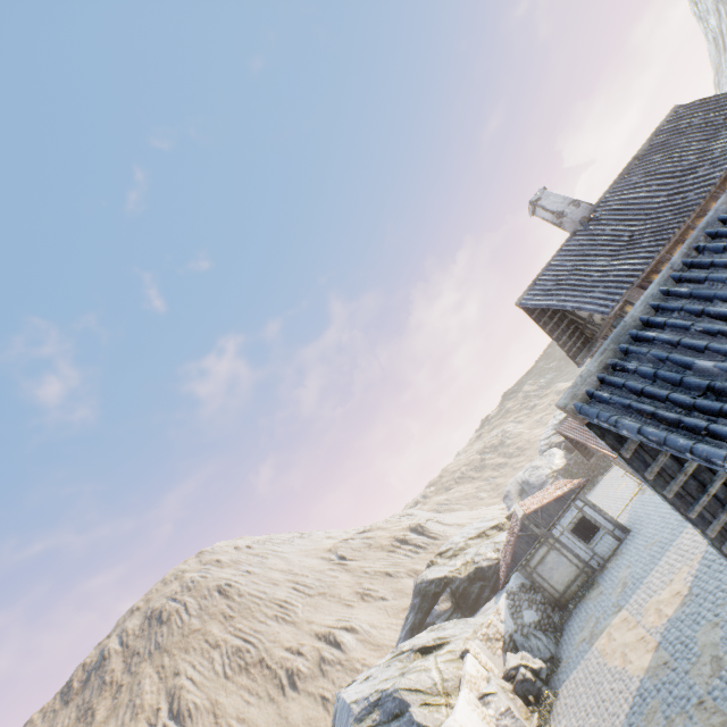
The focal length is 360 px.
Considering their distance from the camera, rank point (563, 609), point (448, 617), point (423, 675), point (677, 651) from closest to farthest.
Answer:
point (677, 651)
point (423, 675)
point (563, 609)
point (448, 617)

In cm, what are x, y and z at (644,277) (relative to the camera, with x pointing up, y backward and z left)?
(264, -1117, -864)

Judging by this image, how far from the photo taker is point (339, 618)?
4994 centimetres

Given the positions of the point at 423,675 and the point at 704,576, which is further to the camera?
the point at 423,675

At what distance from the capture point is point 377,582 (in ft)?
184

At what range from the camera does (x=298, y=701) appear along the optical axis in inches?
1574

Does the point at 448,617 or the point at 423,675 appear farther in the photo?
the point at 448,617

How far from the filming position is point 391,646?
41594mm

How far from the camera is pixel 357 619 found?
160 ft

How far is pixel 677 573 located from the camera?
13.6 m

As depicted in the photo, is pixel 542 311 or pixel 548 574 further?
pixel 548 574

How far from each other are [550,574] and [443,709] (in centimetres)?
914

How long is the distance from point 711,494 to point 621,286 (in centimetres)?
873

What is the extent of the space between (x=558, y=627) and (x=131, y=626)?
8230cm

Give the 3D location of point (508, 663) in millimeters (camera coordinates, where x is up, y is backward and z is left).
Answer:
(-13935, -16859, -6717)

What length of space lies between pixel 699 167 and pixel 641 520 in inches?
690

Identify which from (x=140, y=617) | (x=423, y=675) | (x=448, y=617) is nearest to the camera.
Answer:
(x=423, y=675)

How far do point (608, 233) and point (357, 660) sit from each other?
160ft

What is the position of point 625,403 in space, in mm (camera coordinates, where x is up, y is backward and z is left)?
(-369, -3322, -2393)

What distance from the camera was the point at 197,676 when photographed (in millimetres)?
49000

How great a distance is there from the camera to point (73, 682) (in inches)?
2527

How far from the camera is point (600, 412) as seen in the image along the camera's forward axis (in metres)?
3.44

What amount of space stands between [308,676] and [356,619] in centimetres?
888
